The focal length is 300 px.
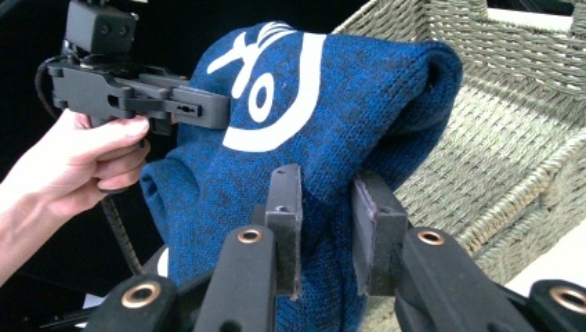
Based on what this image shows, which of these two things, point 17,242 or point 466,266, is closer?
point 466,266

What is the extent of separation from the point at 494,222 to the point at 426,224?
131 mm

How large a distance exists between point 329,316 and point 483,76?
14.35 inches

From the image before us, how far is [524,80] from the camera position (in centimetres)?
31.8

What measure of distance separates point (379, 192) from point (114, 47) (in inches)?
9.83

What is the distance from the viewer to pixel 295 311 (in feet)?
0.310

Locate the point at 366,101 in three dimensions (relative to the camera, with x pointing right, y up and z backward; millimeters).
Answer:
(22, 19, -87)

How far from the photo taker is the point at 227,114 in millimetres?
211

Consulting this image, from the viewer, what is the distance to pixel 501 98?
12.60 inches

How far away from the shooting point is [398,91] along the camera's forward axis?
0.084 m

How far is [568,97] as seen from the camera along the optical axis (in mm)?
286

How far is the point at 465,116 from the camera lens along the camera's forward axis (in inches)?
12.95

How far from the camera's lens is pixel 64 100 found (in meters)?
0.209

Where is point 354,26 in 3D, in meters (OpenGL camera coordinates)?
(0.073, 0.162, -0.346)

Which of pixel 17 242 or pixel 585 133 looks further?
pixel 17 242

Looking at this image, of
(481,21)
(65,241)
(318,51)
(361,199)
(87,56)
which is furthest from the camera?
(65,241)

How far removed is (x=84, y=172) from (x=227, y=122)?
0.117 meters
